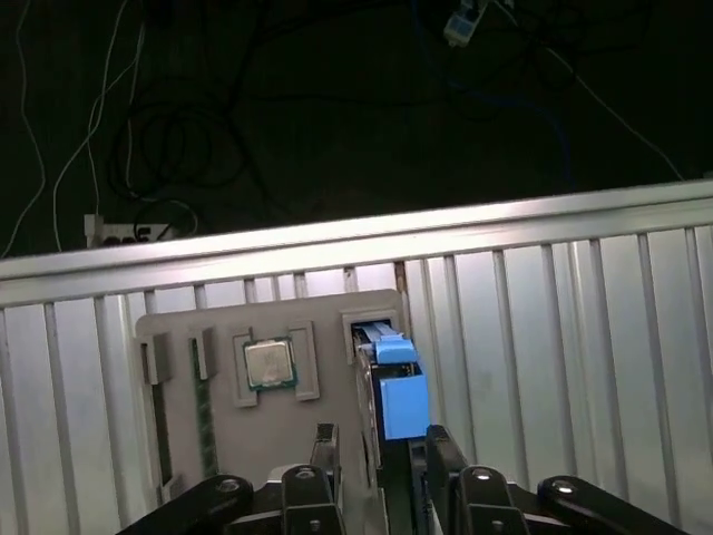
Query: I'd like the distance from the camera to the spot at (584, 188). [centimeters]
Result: Roughly 120.3 centimeters
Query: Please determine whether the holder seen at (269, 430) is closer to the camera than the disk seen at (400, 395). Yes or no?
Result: No
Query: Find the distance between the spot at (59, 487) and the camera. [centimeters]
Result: Roughly 34.4 centimeters
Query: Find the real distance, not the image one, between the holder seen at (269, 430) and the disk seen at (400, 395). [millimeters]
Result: Roughly 187 millimeters
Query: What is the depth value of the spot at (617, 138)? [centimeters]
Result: Roughly 120.5 centimeters
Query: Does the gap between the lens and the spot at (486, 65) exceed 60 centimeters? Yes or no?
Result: Yes
